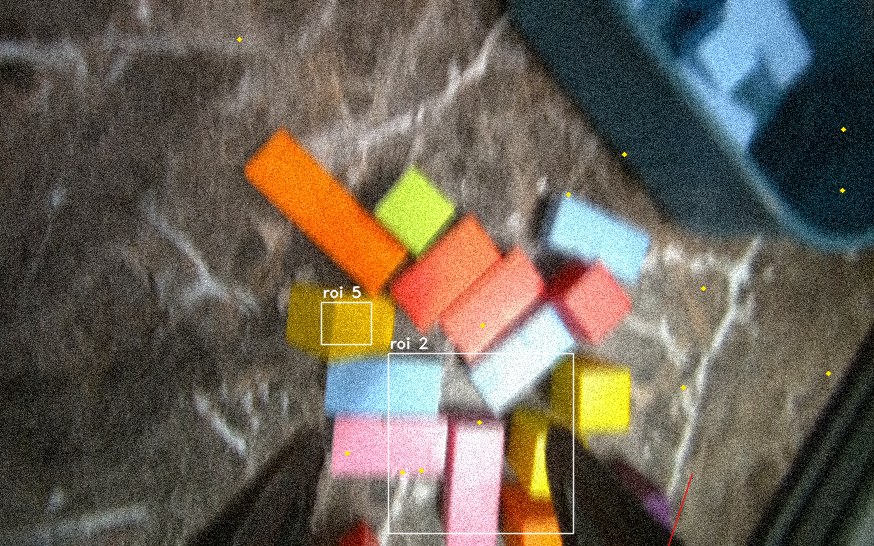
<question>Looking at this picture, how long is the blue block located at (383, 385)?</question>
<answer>59 mm</answer>
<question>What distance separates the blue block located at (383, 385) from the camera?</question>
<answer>160 mm</answer>
